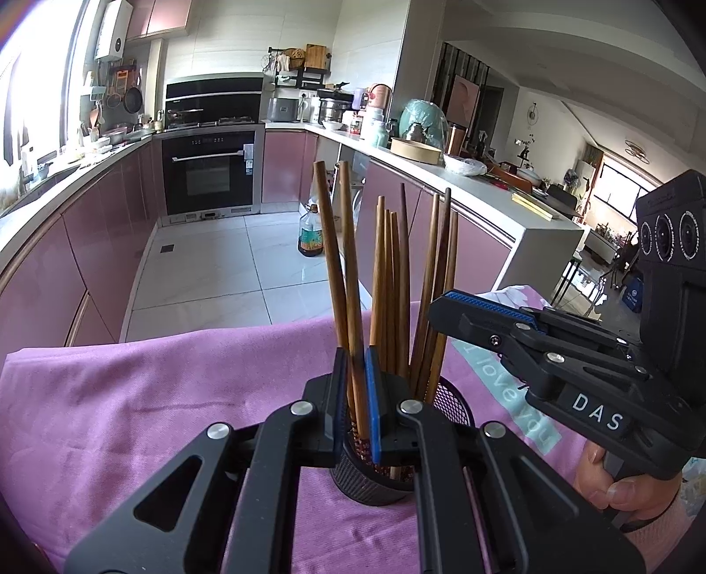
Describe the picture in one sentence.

A black gripper reaches toward chopsticks standing in a mesh holder on a cloth-covered table, with a kitchen behind and a hand holding another gripper marked DAS at the right.

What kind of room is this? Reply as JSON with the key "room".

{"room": "kitchen"}

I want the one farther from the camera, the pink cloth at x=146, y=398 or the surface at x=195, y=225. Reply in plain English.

Checking the pink cloth at x=146, y=398 against the surface at x=195, y=225, the farther from the camera turns out to be the surface at x=195, y=225.

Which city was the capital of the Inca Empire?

Cusco was the capital of the Inca Empire.

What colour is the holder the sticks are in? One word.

Black

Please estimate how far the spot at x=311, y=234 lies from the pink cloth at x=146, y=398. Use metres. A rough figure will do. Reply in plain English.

Straight-line distance, the spot at x=311, y=234 to the pink cloth at x=146, y=398: 1.6 metres.

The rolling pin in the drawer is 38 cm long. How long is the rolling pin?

38 cm long

